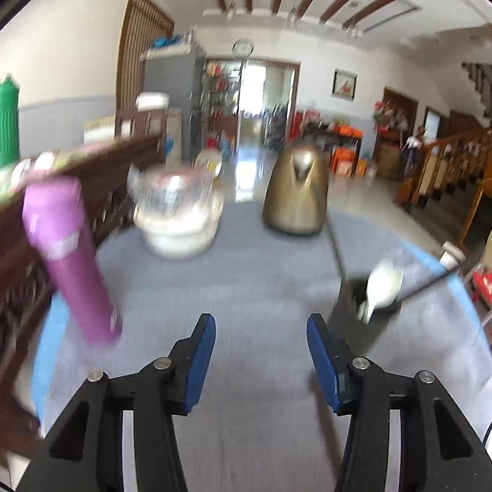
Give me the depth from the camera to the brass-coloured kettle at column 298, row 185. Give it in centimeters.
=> about 46.4 cm
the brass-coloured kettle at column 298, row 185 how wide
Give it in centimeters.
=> about 13.2 cm
